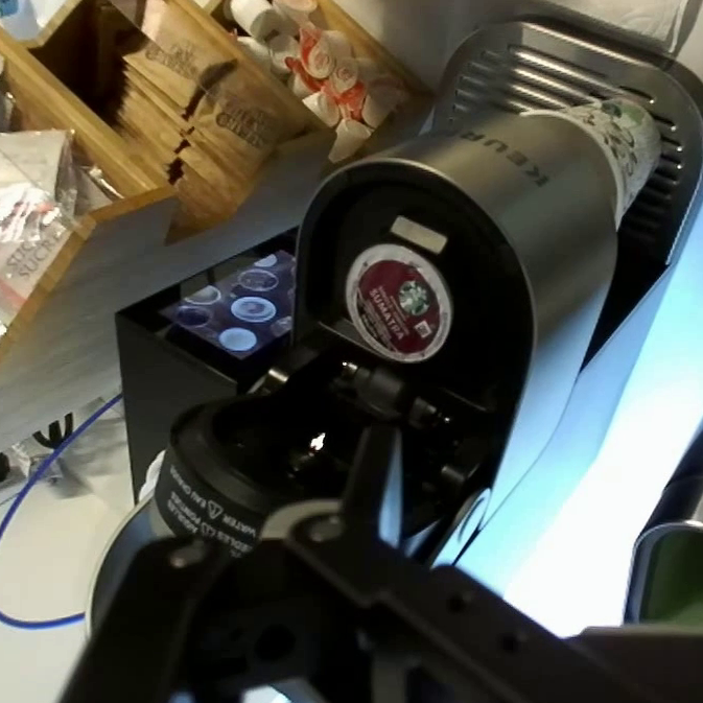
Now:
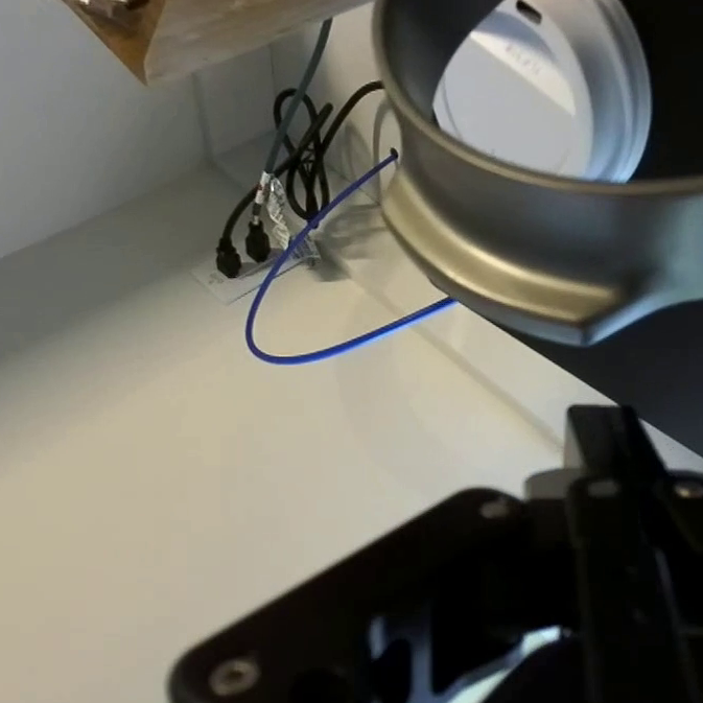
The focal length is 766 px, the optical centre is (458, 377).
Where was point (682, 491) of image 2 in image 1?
on the gripper
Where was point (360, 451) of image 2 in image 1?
hidden
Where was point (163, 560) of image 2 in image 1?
out of view
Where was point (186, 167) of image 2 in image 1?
out of view
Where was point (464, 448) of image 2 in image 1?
hidden
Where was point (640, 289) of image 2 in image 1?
moved
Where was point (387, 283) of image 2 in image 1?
[127, 496]
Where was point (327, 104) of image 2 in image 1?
hidden
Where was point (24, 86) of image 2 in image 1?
out of view
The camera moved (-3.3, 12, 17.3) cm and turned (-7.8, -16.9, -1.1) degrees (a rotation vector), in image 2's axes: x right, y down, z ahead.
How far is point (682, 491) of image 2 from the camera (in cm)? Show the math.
Same point in image 1: it moves with the camera, so can't triangulate
Depth ≈ 12.7 cm
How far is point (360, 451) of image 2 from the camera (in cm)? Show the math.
Same point in image 1: hidden, so can't triangulate
Depth ≈ 78.0 cm
